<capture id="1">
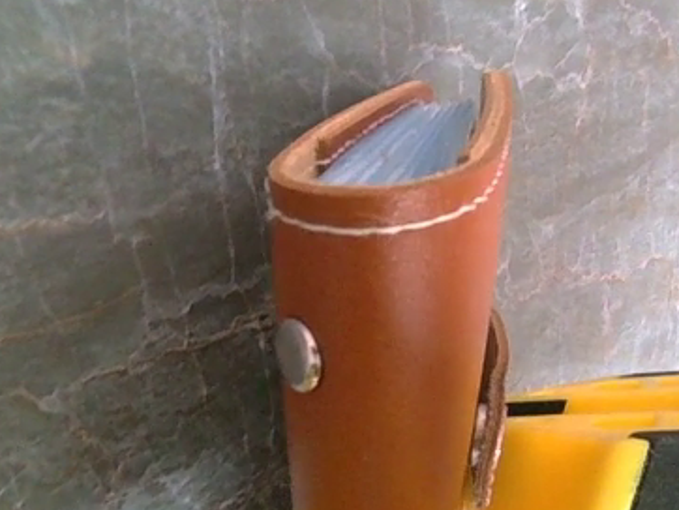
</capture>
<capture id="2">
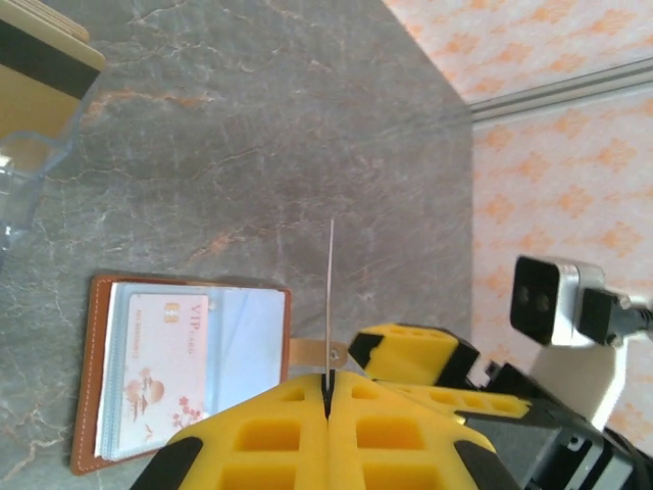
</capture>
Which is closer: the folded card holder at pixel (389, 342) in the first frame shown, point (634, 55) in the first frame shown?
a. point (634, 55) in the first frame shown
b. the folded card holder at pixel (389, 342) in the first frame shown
b.
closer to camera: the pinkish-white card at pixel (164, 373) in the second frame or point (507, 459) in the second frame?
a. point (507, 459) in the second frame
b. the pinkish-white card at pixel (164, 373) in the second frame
a.
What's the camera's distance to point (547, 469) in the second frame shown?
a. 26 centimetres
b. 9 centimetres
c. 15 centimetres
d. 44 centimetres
c.
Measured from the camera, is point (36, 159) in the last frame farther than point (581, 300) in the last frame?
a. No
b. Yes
a.
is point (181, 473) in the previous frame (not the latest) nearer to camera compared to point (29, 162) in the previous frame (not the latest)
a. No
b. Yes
a.
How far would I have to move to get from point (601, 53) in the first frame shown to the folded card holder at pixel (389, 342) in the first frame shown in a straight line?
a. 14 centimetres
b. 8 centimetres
a.
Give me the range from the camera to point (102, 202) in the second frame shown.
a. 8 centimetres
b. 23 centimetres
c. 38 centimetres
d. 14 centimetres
b.
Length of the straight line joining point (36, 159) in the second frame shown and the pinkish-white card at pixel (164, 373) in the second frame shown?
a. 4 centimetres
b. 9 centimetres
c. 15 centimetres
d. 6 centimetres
c.
